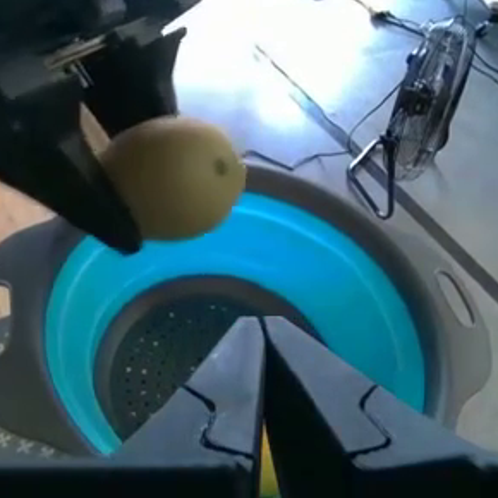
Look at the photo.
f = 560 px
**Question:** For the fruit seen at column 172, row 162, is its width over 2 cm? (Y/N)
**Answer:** Y

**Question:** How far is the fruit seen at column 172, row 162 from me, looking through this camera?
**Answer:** Roughly 0.210 m

